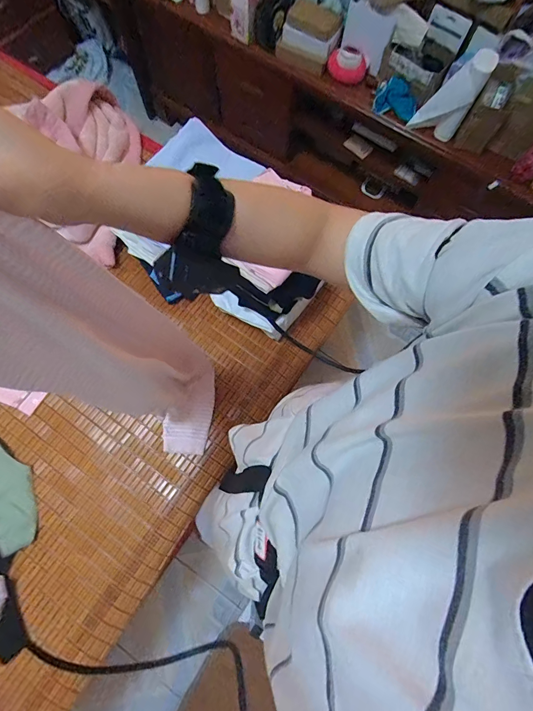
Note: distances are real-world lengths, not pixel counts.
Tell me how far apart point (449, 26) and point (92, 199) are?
1.265m

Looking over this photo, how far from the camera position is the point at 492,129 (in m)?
0.989

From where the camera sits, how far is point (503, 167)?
3.535 ft

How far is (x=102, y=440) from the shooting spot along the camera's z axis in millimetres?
863

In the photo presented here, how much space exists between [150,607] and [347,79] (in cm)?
174.4

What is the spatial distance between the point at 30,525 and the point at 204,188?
0.863 meters

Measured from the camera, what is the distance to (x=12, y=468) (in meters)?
0.823

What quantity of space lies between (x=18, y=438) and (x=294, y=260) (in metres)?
0.833

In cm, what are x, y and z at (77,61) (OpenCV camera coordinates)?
(-94.1, -146.2, 178.8)

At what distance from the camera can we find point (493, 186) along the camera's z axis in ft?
3.349

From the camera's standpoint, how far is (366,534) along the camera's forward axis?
21.2 centimetres

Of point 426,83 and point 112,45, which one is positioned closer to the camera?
point 426,83

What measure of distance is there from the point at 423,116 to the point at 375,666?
1246 millimetres

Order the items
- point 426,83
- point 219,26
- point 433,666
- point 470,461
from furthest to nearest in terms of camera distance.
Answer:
point 219,26, point 426,83, point 470,461, point 433,666

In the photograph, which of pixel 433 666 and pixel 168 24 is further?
pixel 168 24

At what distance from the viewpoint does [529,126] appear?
96.1cm

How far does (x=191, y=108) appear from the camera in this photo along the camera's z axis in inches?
64.79

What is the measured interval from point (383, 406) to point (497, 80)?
109.1 cm

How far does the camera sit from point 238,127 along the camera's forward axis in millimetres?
1577

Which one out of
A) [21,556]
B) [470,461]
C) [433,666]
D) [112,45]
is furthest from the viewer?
[112,45]

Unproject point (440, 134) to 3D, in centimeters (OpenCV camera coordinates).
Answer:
(50.1, -63.5, 103.5)

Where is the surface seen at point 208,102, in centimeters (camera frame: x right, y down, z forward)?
(-24.7, -108.4, 154.3)

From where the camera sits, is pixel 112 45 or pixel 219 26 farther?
pixel 112 45
